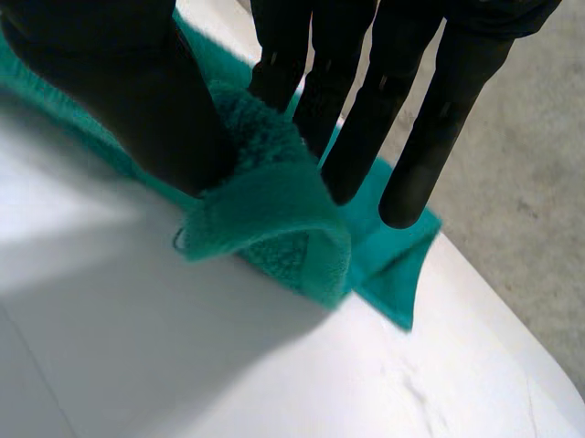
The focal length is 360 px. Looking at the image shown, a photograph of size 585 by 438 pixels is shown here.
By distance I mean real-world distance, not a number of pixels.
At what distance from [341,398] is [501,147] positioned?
1.583 feet

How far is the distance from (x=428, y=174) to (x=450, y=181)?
1.544 ft

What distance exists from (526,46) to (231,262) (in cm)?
51.8

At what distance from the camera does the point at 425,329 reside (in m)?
0.285

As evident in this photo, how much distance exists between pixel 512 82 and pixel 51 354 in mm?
587

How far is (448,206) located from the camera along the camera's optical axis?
0.568 meters

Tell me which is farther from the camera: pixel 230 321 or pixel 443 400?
pixel 443 400

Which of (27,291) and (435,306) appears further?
(435,306)

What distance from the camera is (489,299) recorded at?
490 millimetres

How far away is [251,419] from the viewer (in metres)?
0.131

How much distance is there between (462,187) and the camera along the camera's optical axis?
21.75 inches

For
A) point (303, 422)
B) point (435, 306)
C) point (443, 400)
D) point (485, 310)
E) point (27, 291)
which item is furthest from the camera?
point (485, 310)

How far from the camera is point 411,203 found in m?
0.136

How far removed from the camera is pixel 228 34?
1.576 ft

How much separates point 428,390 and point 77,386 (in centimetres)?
20.4

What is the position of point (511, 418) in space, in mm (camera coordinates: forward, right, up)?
(285, 178, -162)

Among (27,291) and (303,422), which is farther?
(303,422)

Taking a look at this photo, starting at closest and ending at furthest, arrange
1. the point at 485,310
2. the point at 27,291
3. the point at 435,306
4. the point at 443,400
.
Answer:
the point at 27,291 → the point at 443,400 → the point at 435,306 → the point at 485,310

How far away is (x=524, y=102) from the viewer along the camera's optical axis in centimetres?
49.0

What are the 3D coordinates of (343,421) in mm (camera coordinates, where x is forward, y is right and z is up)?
(161, 24, -93)

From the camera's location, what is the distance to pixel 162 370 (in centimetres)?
12.1

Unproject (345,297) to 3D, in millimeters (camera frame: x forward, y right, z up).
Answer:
(231, 36, -52)

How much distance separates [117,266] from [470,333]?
1.109 feet
